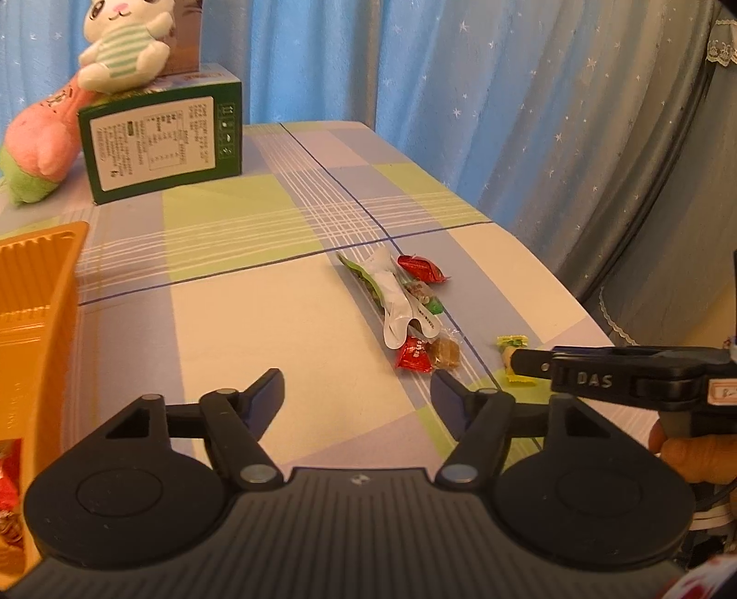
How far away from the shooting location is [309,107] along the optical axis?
696mm

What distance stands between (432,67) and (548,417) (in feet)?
2.638

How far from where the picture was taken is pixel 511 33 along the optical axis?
57.1 centimetres

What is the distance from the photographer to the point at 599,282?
1118mm

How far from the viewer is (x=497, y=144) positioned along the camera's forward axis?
0.816m

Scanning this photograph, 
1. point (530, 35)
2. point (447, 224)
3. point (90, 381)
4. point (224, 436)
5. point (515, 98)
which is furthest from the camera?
point (515, 98)

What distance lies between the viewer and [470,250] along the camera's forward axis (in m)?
0.373

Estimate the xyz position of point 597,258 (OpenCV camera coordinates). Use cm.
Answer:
(88.9, -12.5, 106.7)

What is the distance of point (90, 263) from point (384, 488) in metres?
0.349

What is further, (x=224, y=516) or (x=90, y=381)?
(x=90, y=381)

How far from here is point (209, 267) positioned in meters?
0.289

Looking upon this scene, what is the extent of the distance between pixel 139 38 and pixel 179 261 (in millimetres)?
282

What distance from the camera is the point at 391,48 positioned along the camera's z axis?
1.957 ft

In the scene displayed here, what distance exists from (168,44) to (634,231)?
1401mm

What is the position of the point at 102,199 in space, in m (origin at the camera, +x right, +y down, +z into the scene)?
(-0.321, -0.114, 0.330)

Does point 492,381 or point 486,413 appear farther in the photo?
point 492,381

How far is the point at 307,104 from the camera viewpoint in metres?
0.692
